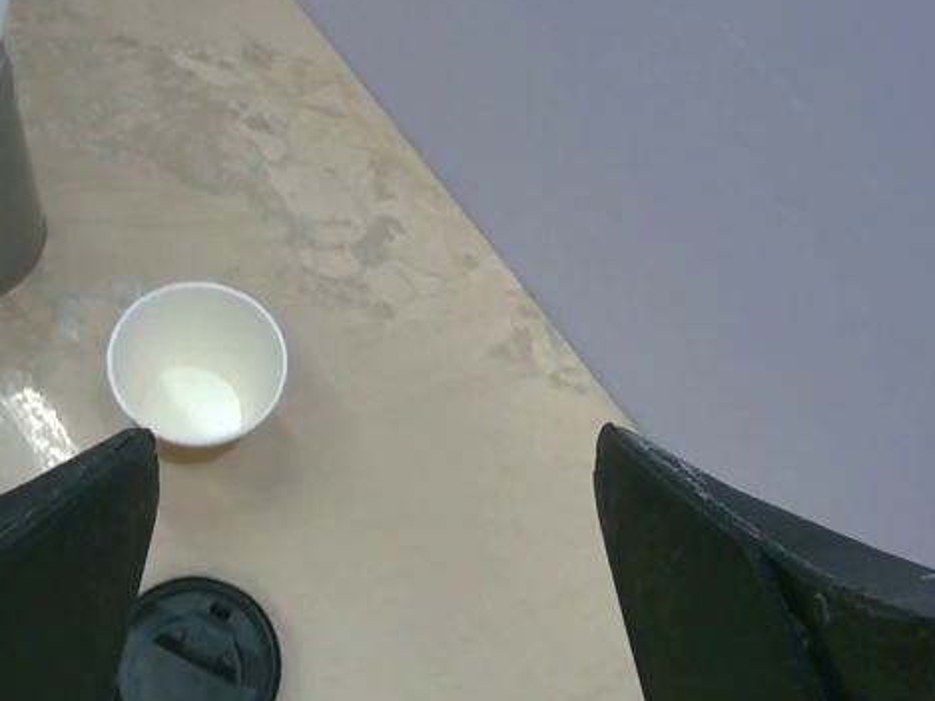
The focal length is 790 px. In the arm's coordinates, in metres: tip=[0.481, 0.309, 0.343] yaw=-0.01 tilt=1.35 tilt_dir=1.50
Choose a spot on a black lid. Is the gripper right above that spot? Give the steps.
Black lid: pixel (200, 668)
Spot straight below the gripper: (219, 637)
Gap right in the picture ≈ -0.009 m
Gap up in the picture ≈ -0.016 m
Picture right, in the arm's axes = (cos(yaw), sin(yaw)) = (cos(-0.01), sin(-0.01)) = (1.000, -0.010)
Picture up, in the arm's axes = (-sin(yaw), cos(yaw)) = (0.010, 1.000)
Move = gap right × picture right + gap up × picture up = -0.009 × (1.000, -0.010) + (-0.016) × (0.010, 1.000) = (-0.009, -0.016) m
New position = tip + move = (0.481, 0.309) + (-0.009, -0.016) = (0.472, 0.293) m
Length of the move = √((-0.009)² + (-0.016)²) = 0.018 m
Lined up (within 0.02 m)? 0.018 < 0.02, so yes
